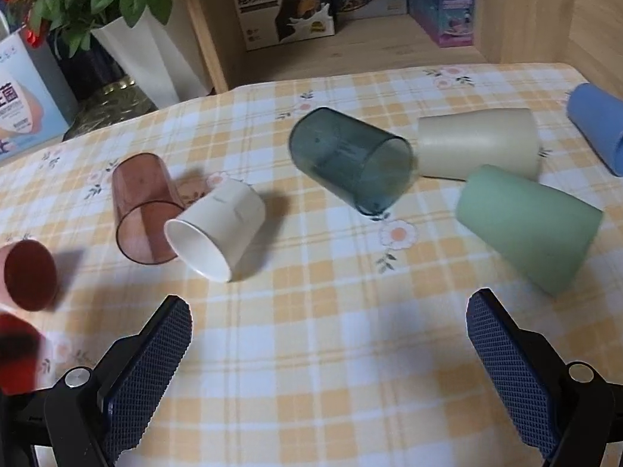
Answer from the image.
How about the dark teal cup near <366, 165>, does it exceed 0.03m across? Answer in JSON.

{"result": true}

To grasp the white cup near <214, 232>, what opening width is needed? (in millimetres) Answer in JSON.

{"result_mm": 55}

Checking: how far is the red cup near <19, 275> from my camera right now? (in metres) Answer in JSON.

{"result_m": 0.254}

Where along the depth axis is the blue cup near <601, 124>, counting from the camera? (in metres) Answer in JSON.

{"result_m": 0.296}

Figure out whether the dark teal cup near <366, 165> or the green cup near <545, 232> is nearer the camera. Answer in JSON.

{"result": "green cup"}

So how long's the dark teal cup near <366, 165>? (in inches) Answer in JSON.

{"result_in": 4.3}

